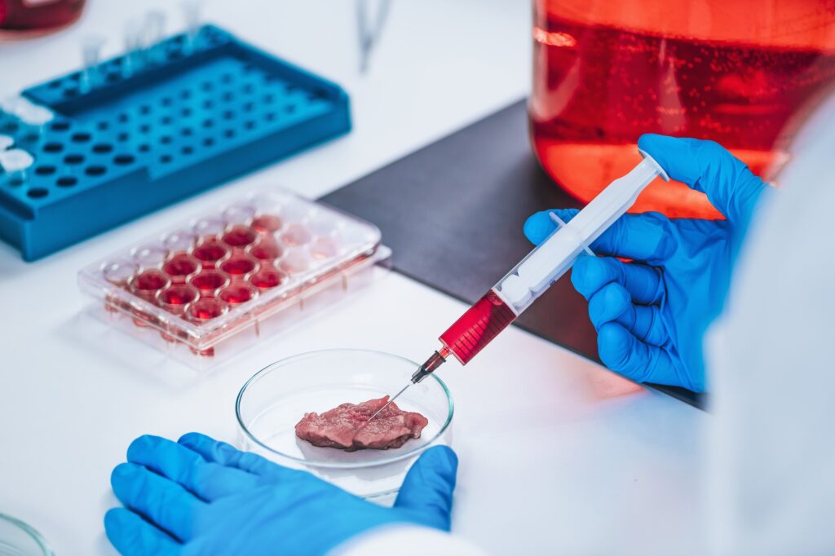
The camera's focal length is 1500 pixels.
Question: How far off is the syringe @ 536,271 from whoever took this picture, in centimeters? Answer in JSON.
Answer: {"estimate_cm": 66.7}

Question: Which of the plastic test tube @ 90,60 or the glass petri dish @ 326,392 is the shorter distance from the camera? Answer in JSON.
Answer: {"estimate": "glass petri dish"}

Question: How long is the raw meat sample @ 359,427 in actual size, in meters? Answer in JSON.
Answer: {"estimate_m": 0.057}

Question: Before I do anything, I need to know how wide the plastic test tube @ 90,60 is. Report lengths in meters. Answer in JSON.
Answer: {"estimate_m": 0.011}

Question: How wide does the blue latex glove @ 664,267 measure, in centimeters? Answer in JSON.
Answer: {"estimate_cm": 9.5}

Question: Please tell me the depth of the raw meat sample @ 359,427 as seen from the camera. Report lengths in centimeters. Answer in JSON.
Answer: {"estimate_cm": 64.6}

